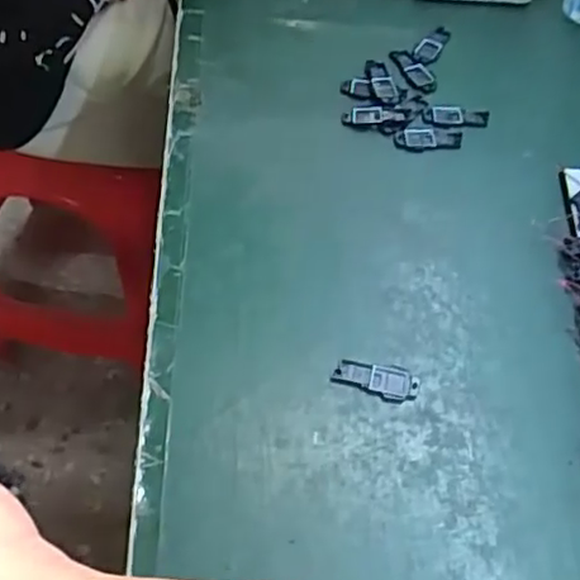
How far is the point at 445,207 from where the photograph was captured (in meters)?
0.407

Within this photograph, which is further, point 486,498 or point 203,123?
point 203,123

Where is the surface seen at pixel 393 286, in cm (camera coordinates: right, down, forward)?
(5.3, -0.2, 37.7)

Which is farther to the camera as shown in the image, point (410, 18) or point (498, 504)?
point (410, 18)

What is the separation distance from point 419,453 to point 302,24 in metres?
0.301

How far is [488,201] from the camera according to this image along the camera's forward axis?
40.9cm

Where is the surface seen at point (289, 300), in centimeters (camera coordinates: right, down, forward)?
(0.0, 0.5, 37.3)

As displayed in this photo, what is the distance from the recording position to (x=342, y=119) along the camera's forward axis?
443mm

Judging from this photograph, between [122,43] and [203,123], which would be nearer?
[203,123]

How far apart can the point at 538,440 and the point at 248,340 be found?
0.143m

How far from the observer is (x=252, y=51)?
0.470m

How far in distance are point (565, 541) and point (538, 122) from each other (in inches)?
10.09

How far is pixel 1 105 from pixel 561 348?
0.581 meters

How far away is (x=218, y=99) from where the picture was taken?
17.46 inches

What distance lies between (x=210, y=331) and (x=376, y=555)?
129 mm

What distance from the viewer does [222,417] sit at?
1.086 ft

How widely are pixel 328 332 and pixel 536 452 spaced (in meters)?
0.111

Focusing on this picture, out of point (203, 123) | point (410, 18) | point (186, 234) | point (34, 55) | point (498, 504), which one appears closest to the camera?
point (498, 504)

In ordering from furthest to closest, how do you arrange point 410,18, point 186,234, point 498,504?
point 410,18 → point 186,234 → point 498,504

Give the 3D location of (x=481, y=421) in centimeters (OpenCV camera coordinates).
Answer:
(8.9, 6.1, 33.8)

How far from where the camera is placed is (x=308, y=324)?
14.35 inches

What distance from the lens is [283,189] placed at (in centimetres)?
41.8

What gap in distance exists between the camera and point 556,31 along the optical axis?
510mm
